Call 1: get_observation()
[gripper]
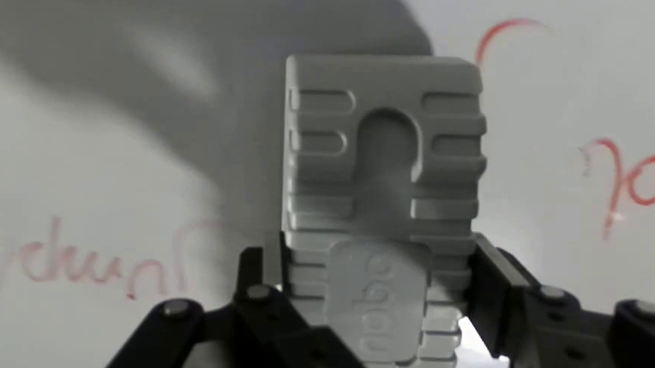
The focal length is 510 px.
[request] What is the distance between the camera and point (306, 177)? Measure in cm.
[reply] 14.6
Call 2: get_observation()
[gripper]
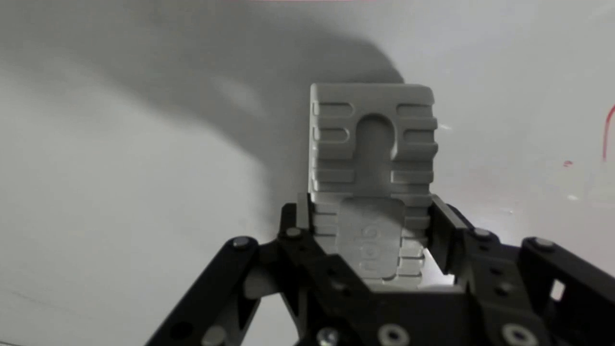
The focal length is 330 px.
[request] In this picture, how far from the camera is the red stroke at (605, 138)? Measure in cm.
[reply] 18.4
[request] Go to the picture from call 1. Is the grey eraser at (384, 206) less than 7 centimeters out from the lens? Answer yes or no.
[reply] No.
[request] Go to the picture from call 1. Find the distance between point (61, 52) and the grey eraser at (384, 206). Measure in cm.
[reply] 12.5
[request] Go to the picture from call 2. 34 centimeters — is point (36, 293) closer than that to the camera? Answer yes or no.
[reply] Yes.
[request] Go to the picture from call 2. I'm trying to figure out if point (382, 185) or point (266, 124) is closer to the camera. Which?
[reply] point (382, 185)
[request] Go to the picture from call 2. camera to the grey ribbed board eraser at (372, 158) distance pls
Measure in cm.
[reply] 14.4
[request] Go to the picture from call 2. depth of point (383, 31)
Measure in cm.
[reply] 16.6
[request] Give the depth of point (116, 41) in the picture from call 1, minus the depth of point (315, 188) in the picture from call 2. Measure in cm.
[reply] 2.9
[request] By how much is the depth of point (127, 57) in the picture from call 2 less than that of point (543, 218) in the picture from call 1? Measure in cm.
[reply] 5.9
